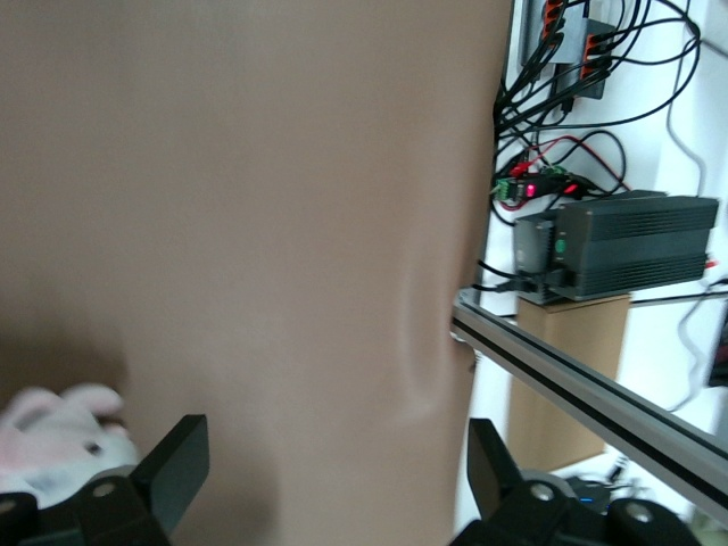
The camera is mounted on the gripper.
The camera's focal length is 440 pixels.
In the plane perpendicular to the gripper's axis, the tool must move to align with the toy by 25 centimeters left and 10 centimeters down.
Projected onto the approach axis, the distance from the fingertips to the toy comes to 20 centimeters.
